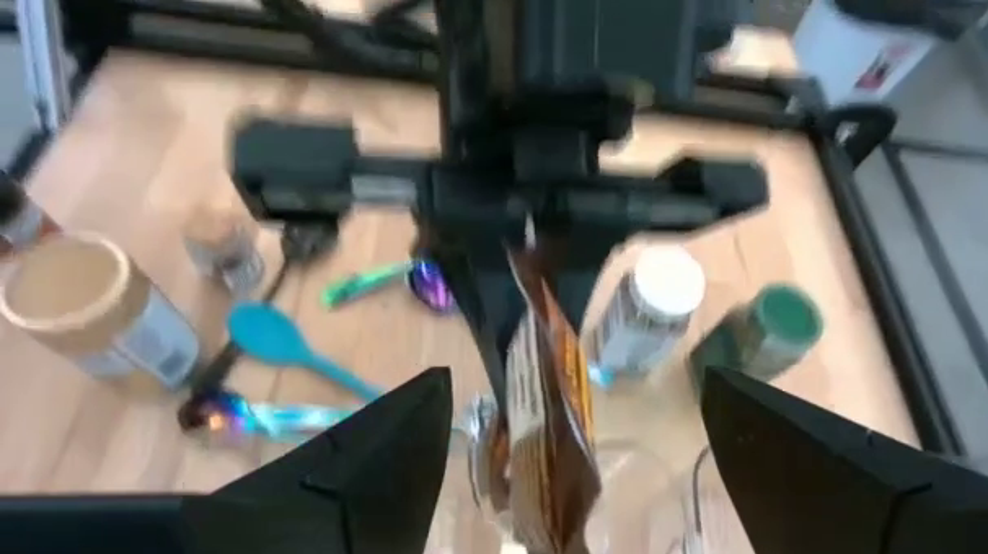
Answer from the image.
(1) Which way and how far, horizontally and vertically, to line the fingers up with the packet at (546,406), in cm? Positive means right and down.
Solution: -0.5, 1.6
